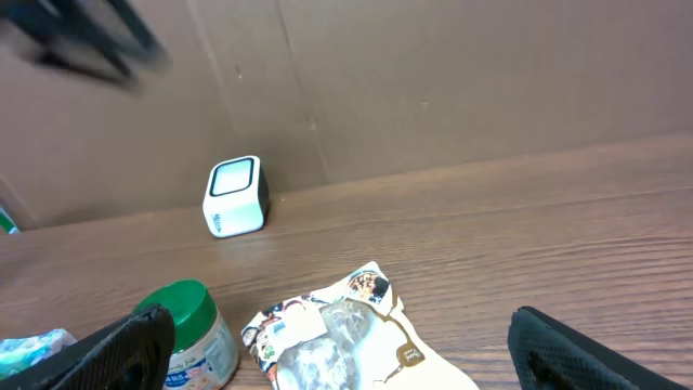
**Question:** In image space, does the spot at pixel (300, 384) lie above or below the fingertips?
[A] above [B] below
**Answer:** [B]

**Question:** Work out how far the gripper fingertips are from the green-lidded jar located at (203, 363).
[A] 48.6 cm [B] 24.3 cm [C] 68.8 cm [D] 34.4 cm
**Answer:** [B]

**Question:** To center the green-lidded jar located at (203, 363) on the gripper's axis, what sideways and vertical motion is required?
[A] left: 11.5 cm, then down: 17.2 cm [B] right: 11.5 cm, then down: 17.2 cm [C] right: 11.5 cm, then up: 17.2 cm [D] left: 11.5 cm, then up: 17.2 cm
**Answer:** [A]

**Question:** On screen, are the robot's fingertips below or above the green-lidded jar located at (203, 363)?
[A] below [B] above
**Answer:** [B]

